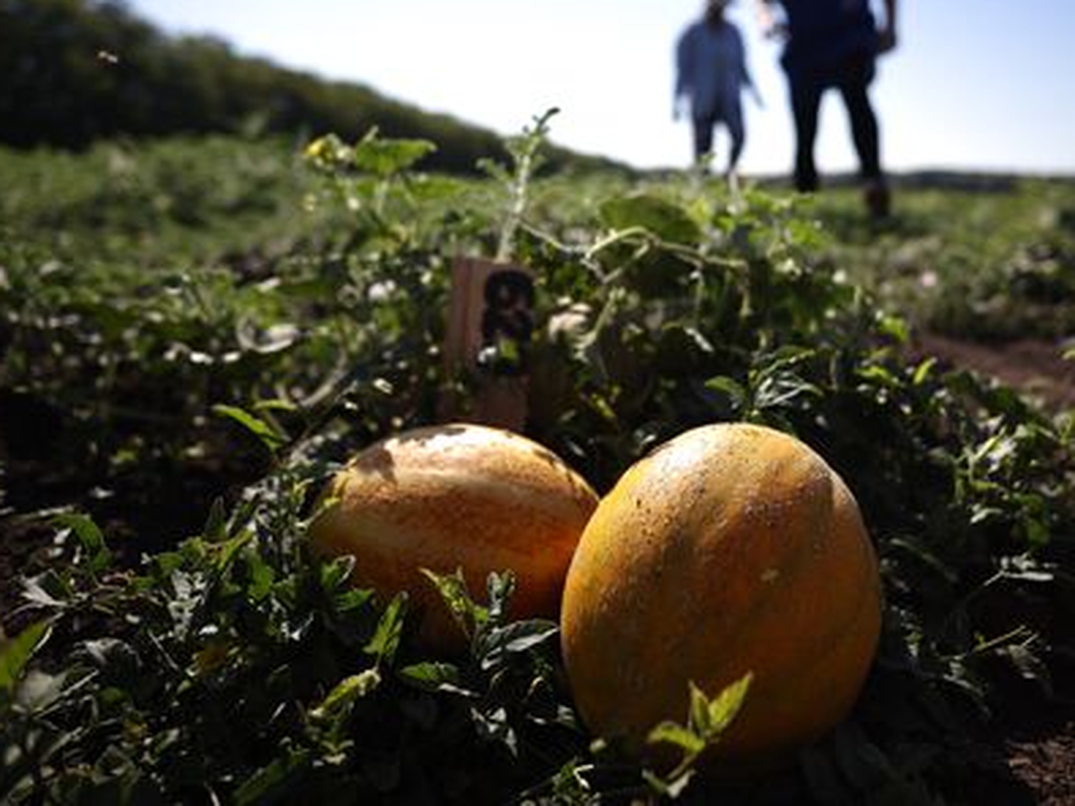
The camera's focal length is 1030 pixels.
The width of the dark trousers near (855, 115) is 0.33 metres.
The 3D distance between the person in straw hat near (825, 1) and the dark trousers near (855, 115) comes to 0.48 metres.
